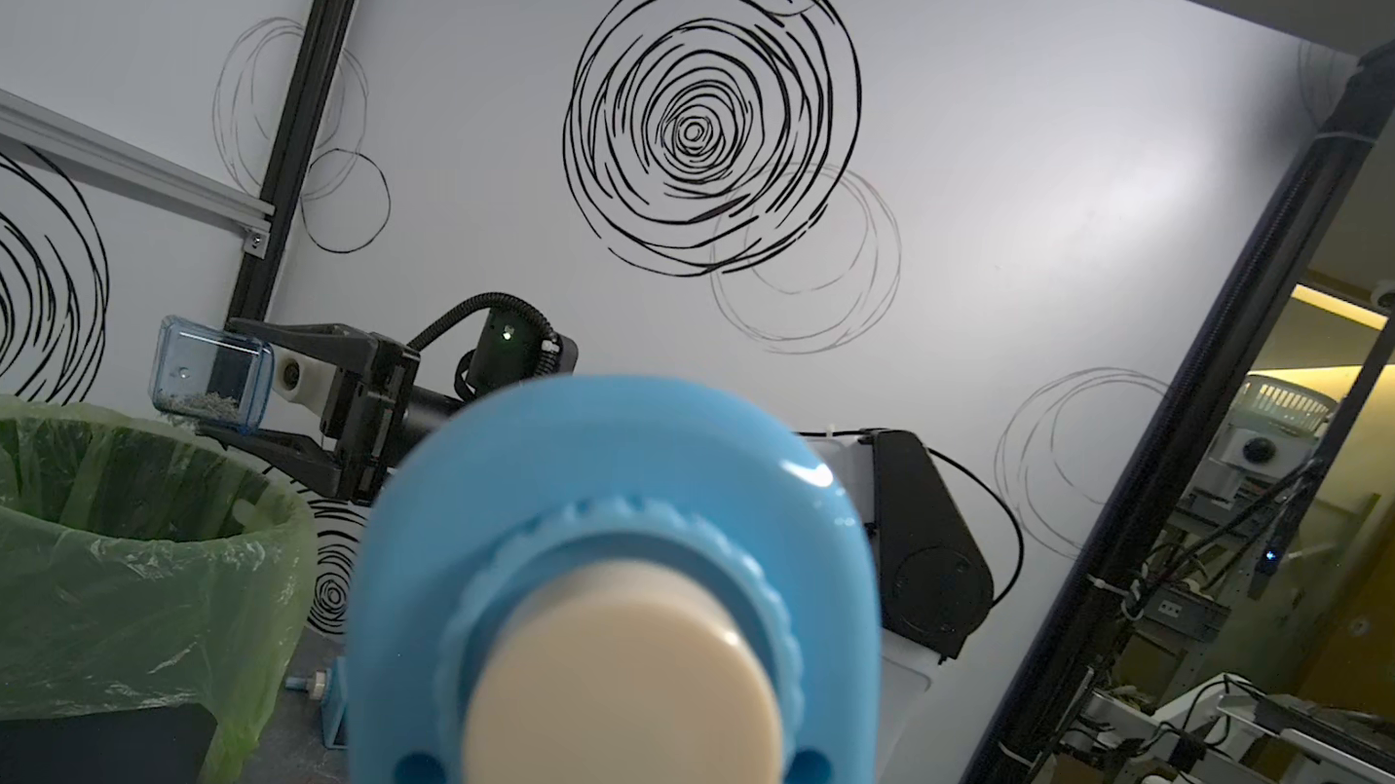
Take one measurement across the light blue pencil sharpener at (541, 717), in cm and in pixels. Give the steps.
Actual size ≈ 5.7 cm
Edge pixels: (347, 717), (875, 717)
Size in pixels = 875 − 347 = 528 px
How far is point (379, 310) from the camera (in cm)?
80.6
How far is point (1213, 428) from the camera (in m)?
0.647
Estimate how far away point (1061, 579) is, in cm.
70.5
